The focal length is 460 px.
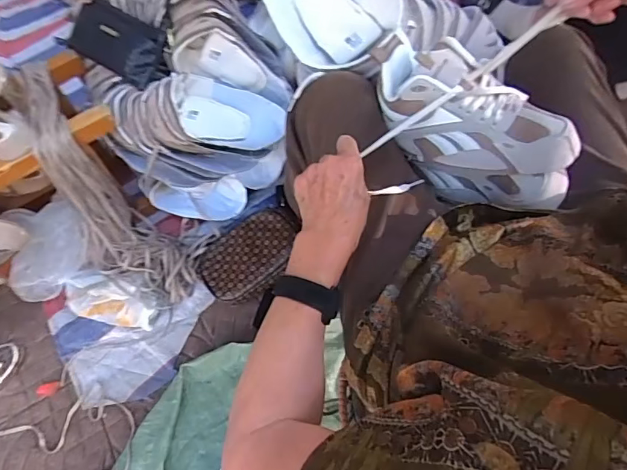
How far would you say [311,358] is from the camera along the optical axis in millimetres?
399

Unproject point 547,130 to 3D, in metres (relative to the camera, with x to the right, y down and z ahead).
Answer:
(0.256, -0.115, 0.505)

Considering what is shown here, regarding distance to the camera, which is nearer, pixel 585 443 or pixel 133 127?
pixel 585 443

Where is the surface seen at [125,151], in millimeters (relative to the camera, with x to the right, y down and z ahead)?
(-377, -167, 922)

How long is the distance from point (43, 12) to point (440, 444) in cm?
175.1

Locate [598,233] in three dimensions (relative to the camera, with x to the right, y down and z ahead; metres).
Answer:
(0.193, -0.001, 0.312)

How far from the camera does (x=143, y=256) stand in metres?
0.954

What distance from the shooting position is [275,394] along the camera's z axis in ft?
1.219

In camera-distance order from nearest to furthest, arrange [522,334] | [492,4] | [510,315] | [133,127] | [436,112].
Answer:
[522,334]
[510,315]
[436,112]
[133,127]
[492,4]

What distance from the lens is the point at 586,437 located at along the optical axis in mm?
168

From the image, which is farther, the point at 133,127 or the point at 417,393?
the point at 133,127

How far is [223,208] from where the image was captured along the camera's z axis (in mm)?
1034

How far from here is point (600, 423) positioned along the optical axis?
0.168 metres

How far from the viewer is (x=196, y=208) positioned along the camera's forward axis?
1020mm

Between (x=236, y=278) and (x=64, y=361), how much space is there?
39.2cm

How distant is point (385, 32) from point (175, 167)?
0.481 m

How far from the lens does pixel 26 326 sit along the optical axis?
38.83 inches

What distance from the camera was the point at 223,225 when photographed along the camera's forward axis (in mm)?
1026

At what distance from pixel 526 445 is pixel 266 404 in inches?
8.92

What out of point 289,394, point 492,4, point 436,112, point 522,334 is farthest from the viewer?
point 492,4

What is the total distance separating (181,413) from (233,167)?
483mm

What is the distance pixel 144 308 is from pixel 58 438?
0.928ft

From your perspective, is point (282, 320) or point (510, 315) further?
point (282, 320)
